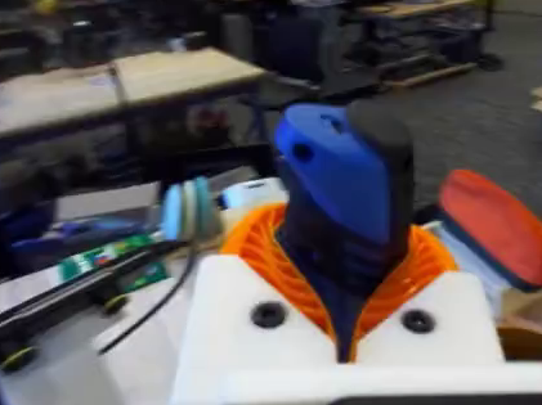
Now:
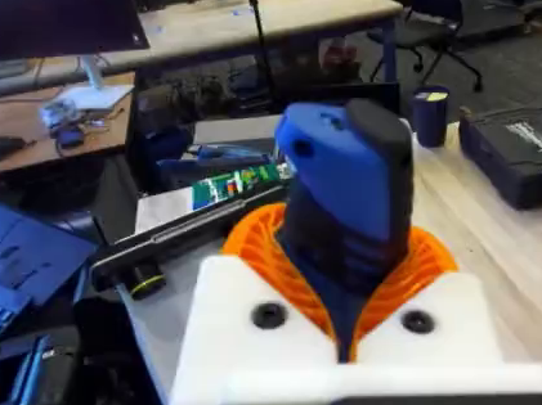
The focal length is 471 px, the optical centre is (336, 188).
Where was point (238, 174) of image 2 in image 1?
[109, 246]
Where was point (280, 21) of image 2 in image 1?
[144, 89]
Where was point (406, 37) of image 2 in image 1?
[274, 100]
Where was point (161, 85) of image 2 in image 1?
[13, 161]
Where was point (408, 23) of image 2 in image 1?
[275, 86]
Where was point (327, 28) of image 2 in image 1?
[195, 95]
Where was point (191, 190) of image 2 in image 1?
[56, 269]
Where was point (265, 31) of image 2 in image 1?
[130, 100]
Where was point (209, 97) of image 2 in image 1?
[71, 170]
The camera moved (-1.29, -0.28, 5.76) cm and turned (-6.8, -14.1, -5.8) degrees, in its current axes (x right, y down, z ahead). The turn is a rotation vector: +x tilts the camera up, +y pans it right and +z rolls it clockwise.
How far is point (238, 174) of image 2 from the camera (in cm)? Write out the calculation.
Match in image 1: (109, 246)
Lens distortion: small
Corrected for the turn = (109, 246) rotated by (6.8, 14.1, 5.8) degrees = (238, 172)
Disparity in y = 172 - 174 = -2 px, too small to triangulate
Depth ~ 88.8 cm
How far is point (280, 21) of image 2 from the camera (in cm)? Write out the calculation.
Match in image 1: (144, 89)
Lens distortion: small
Corrected for the turn = (144, 89) rotated by (6.8, 14.1, 5.8) degrees = (278, 24)
Disparity in y = 24 - 21 = 3 px, too small to triangulate
Depth ~ 214.5 cm
